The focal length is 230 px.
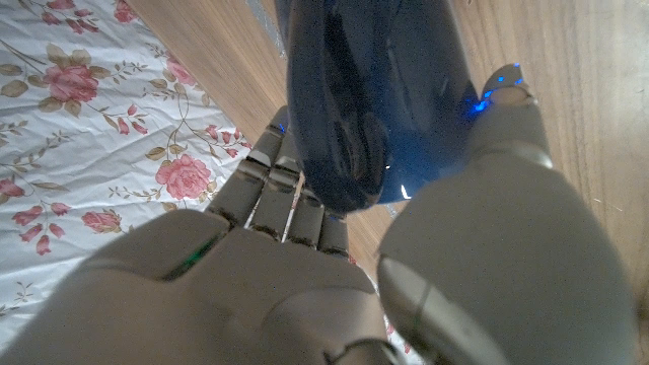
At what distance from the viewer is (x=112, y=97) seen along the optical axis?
1.215ft

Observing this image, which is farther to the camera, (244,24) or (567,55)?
(244,24)

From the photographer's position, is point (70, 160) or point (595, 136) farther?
point (70, 160)

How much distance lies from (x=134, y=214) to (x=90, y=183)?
70 millimetres

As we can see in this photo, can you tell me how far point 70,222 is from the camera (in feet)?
1.100

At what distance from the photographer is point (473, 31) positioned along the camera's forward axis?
17.6 cm

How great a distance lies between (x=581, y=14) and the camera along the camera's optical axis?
0.144m

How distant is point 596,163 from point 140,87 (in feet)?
2.001

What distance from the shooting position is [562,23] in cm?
15.0

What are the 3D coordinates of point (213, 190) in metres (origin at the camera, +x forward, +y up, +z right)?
(0.467, 0.001, -0.236)

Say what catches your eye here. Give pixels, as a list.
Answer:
- blue mug (370, 91)

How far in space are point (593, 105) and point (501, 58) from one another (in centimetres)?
7.4

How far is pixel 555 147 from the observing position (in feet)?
0.670

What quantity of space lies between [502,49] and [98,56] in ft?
1.784

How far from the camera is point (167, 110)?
420mm

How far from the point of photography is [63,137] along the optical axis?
0.336 metres

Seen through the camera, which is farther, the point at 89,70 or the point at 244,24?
the point at 89,70

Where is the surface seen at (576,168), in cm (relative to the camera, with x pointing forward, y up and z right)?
(20.8, 1.8, 22.7)
